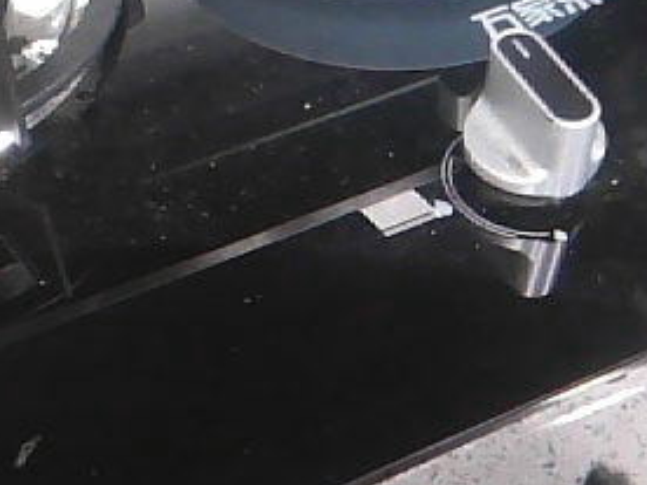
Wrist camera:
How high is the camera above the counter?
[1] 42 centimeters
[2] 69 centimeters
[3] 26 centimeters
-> 3
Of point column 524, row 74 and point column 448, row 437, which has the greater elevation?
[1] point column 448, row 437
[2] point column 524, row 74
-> 2
